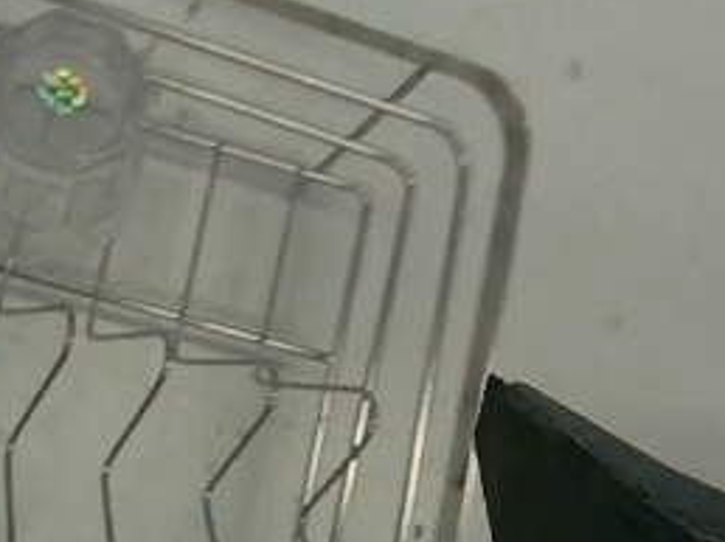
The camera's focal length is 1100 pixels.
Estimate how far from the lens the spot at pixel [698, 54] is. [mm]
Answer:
500 millimeters
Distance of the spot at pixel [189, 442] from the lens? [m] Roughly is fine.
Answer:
0.39 meters
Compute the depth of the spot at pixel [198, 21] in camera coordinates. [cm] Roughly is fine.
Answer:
41 centimeters
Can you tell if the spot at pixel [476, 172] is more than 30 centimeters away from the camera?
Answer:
yes
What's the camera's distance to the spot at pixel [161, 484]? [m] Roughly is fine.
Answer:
0.38 meters
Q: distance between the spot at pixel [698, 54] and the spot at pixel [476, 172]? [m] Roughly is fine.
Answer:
0.12 meters
